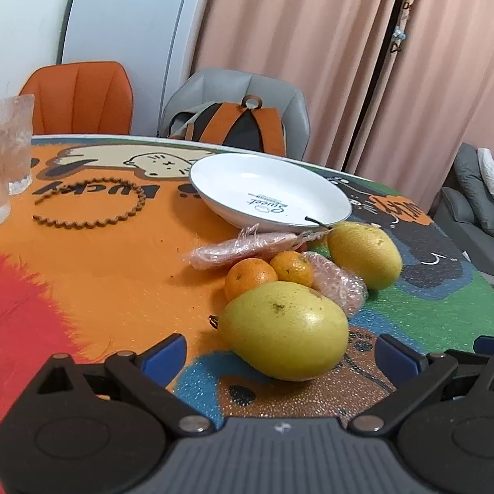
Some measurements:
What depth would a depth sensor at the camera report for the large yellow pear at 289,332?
16.4 cm
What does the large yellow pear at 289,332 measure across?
7.6 cm
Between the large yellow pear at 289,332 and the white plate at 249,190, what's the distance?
28.3 cm
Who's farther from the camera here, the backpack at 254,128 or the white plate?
the backpack
